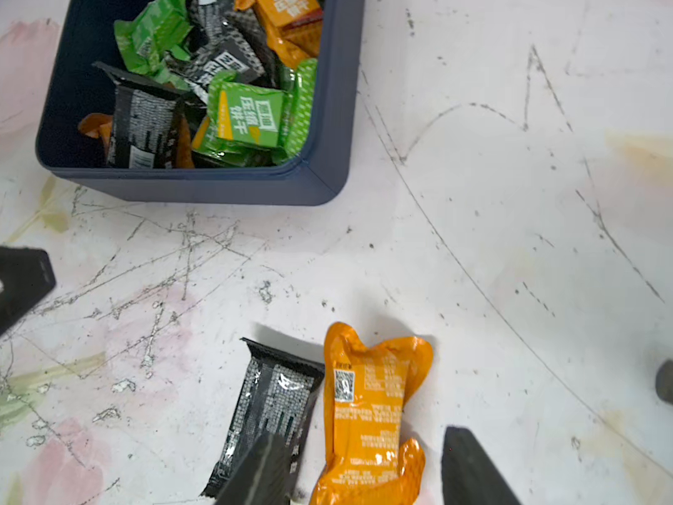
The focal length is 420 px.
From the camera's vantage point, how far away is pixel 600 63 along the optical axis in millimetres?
224

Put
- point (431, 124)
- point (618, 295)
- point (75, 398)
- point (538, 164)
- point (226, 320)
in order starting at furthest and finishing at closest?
1. point (75, 398)
2. point (226, 320)
3. point (431, 124)
4. point (538, 164)
5. point (618, 295)

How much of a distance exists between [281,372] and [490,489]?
17.2 centimetres

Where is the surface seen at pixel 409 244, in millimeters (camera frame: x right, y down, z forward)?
(43, -5, 242)

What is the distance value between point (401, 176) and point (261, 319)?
0.117 metres

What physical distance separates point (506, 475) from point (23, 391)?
31.4cm

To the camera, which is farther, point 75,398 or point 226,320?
point 75,398

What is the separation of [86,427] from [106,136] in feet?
0.579

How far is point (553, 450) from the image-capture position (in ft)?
0.674

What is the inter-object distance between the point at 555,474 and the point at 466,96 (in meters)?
0.192

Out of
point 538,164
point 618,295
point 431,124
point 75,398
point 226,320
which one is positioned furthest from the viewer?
point 75,398

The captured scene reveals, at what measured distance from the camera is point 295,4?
236 millimetres

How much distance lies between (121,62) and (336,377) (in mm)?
272

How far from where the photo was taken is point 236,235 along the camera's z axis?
27.8 centimetres

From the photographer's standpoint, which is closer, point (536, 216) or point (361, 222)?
point (536, 216)

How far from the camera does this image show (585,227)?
21.5 cm

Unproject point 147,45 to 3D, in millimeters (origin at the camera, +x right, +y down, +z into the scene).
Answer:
(-131, -135, 290)

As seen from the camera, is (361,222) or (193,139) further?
(193,139)

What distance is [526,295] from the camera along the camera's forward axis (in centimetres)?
21.9

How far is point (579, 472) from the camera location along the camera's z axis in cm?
20.1

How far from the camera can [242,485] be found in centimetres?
8.1

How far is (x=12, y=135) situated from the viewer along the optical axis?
14.16 inches

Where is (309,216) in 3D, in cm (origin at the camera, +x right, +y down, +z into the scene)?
(-1.6, -2.2, 26.5)
